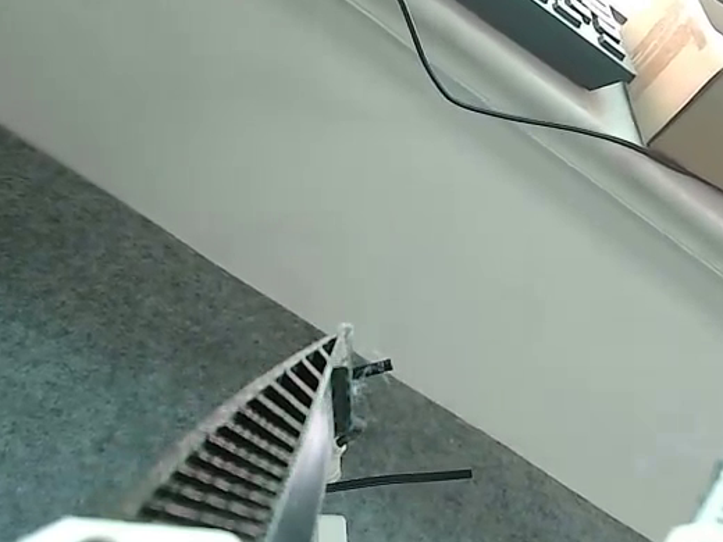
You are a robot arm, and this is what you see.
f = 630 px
Give the depth of the surface at (551, 256) relative to the camera. Use cm. Tell me briefly. -> 37.2 cm or so.
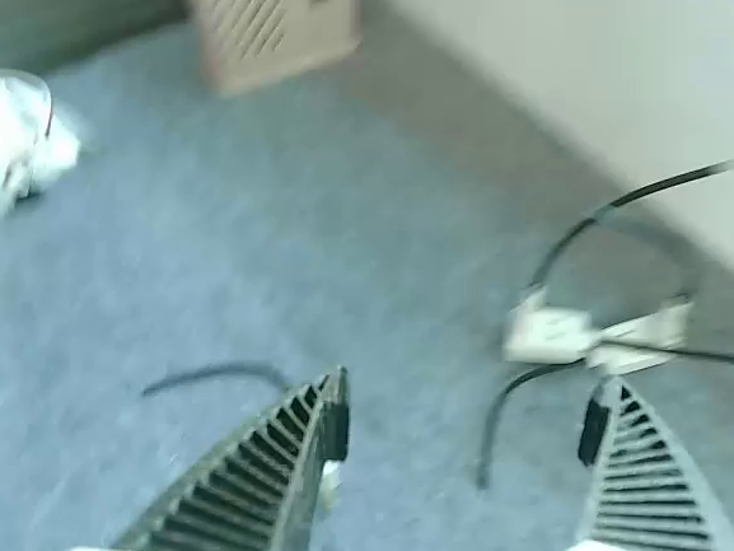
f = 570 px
Give the depth of the surface at (599, 279) relative to the camera. Use cm. Tell me briefly. -> 43.1 cm or so.
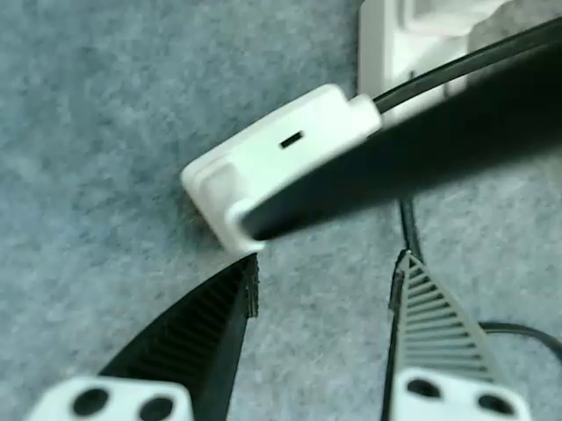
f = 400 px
Give the depth of the surface at (238, 257) relative to the camera. Use cm. Tell me briefly. -> 13.0 cm or so.
